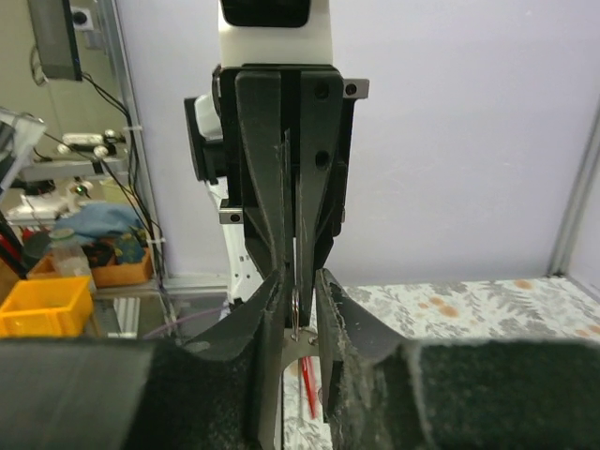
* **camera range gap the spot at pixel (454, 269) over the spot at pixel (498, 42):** 220 millimetres
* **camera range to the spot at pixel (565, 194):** 885 millimetres
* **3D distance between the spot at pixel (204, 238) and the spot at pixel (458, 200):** 619 millimetres
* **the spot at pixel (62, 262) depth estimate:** 783 millimetres
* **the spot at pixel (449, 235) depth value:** 917 millimetres
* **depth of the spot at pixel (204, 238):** 888 millimetres
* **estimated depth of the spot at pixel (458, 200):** 878 millimetres
